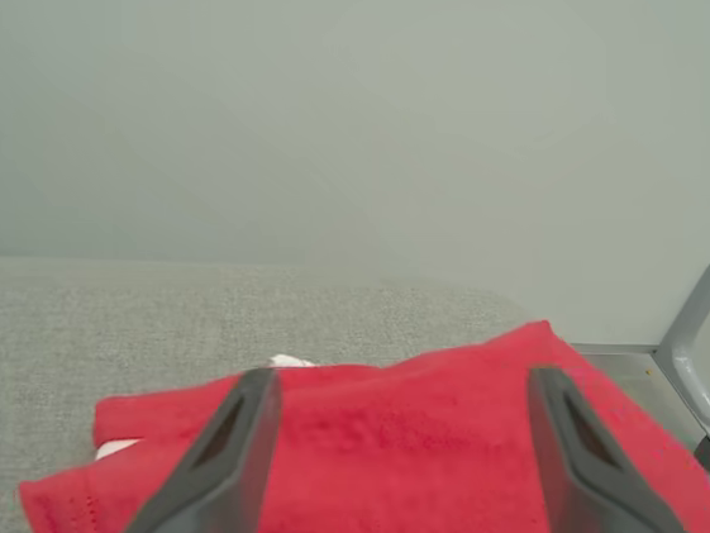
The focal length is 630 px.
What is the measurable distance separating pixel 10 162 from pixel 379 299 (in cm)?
42.6

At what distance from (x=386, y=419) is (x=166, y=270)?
22.0cm

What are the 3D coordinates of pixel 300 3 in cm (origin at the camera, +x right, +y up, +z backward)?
(-4.8, 23.3, -58.6)

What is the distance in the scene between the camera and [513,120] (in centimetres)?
68.3

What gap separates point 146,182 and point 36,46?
0.492ft

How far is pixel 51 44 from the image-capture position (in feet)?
1.863

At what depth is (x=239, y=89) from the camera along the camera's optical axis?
2.021ft

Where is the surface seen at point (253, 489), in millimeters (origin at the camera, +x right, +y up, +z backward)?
(-15, -32, -89)

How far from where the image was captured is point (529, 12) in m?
0.624

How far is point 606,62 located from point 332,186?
314 millimetres

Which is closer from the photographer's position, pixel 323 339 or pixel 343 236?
pixel 323 339

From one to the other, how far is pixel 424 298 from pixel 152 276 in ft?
0.554

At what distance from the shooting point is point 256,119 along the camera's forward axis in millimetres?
635

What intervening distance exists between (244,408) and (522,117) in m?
0.644

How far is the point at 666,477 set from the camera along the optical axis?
21.7 cm

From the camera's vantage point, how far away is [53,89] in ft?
1.929

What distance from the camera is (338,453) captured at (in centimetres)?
19.1

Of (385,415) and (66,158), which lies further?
(66,158)

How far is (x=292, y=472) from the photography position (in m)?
0.183

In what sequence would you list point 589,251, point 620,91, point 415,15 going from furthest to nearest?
1. point 589,251
2. point 620,91
3. point 415,15

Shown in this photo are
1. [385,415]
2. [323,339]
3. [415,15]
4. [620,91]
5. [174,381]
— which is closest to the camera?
[385,415]

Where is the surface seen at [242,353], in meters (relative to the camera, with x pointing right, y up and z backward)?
(-0.056, -0.044, -0.310)

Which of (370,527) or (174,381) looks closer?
(370,527)
